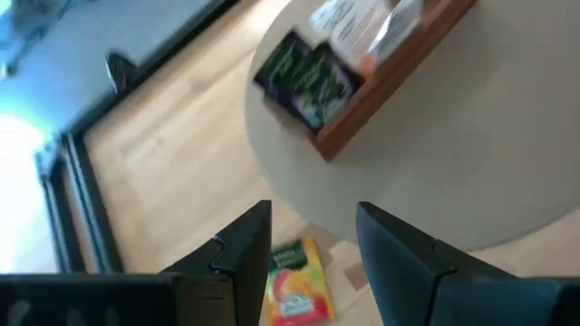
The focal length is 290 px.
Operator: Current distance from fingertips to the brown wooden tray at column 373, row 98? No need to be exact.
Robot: About 21 centimetres
